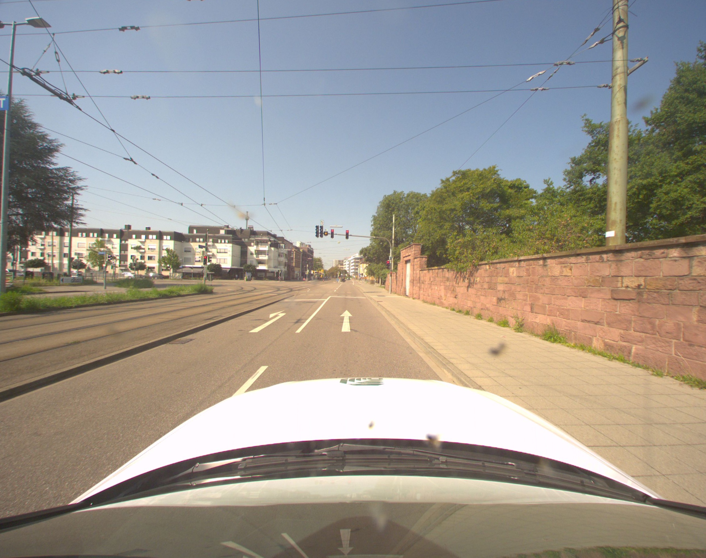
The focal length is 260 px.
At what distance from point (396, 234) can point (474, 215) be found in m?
15.2

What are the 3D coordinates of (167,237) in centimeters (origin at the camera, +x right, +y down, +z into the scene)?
(-5068, -1050, 7027)

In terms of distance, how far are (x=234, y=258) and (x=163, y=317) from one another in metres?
73.1

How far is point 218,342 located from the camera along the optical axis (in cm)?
628

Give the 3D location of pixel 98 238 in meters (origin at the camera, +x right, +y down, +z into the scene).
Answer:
(-67.71, -9.97, 68.90)

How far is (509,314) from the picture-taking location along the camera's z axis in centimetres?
747

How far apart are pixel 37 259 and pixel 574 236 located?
10555 cm

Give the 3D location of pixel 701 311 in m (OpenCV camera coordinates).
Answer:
(4.45, 0.43, 3.42)

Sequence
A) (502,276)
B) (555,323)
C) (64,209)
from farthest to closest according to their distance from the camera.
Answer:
(64,209) > (502,276) > (555,323)

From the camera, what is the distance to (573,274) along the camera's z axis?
5.39m

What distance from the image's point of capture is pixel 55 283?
23443 millimetres

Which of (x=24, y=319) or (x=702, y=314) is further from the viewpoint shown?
(x=24, y=319)

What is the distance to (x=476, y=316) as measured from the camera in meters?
9.15

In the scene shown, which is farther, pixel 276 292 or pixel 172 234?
pixel 172 234

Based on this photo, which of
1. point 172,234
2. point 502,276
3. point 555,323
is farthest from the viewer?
point 172,234

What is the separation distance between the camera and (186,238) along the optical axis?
73.7m

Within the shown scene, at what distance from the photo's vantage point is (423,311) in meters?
10.9

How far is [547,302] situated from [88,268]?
3857 inches

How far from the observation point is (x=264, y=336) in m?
7.05

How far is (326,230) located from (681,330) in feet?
74.8

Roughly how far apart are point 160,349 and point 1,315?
7751 millimetres

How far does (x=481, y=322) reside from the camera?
26.9ft

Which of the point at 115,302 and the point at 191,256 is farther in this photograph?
the point at 191,256
